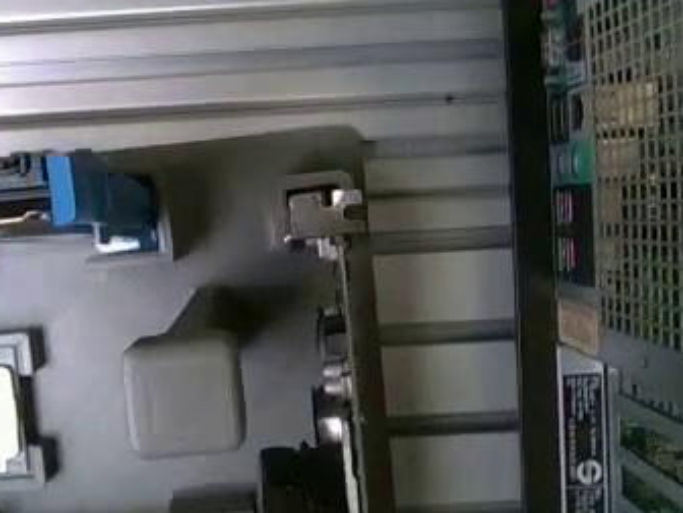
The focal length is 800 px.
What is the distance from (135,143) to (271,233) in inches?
2.73

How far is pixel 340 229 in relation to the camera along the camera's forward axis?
0.214 metres

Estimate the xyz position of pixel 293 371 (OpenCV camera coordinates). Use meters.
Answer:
(-0.020, 0.048, 0.334)

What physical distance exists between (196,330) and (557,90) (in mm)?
182

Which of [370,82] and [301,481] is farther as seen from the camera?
[370,82]

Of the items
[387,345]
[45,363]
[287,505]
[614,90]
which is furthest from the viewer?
[387,345]

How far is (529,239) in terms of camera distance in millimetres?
333

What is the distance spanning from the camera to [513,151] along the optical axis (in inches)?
13.05

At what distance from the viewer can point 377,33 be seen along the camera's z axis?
0.339 m

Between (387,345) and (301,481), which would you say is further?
(387,345)

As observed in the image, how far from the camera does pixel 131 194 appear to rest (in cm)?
24.2

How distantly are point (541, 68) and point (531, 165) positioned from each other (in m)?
0.038

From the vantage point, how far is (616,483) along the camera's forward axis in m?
0.336

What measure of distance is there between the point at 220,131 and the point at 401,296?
0.104 m

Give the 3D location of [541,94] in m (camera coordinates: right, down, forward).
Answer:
(0.078, -0.064, 0.328)

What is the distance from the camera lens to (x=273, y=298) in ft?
1.087

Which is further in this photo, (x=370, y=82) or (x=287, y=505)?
(x=370, y=82)

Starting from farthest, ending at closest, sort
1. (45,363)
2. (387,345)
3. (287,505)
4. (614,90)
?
(387,345), (45,363), (614,90), (287,505)

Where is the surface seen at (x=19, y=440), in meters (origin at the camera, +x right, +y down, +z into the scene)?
(-0.130, 0.075, 0.311)

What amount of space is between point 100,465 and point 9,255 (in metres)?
0.096

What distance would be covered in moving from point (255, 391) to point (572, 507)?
0.450 ft

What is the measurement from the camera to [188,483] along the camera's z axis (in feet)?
1.090

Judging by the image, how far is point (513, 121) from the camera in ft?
1.082
